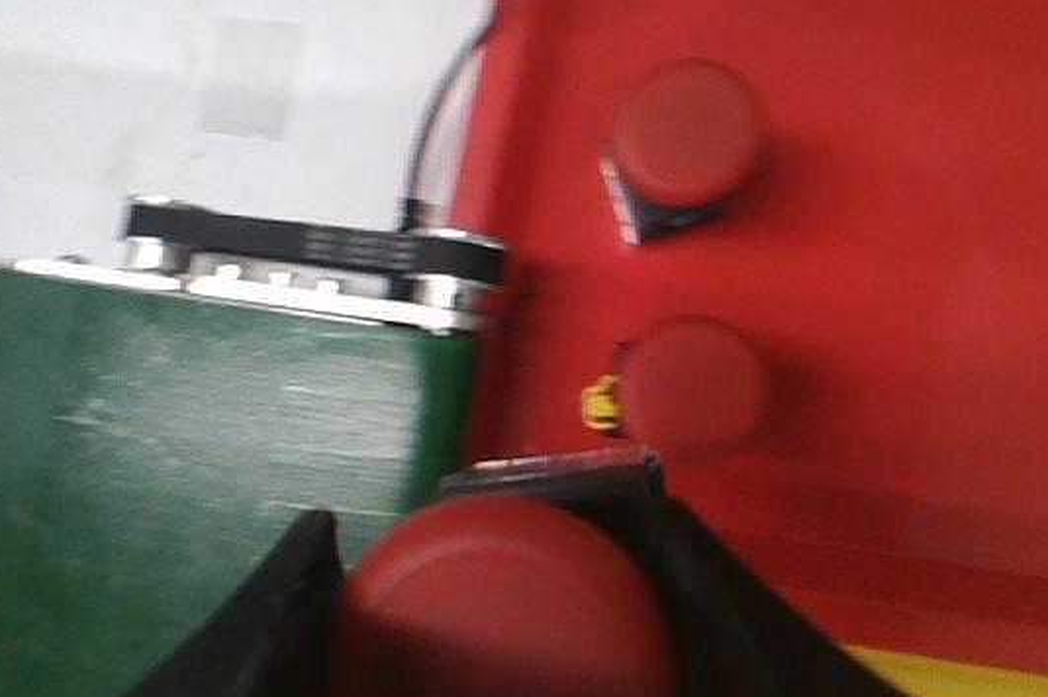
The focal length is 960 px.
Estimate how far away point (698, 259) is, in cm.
31.5
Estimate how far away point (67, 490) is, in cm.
25.6
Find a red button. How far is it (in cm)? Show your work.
Position in the image: (508, 668)
Endpoints: (333, 652), (674, 652)
Size in pixels = 674 - 333 = 341 px
Real size ≈ 3.3 cm
Distance from the camera = focal length × real size / size in pixels = 960 × 3.3 / 341 = 9.3 cm
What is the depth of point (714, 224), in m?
0.315
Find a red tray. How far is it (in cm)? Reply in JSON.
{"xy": [915, 257], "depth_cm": 31.0}
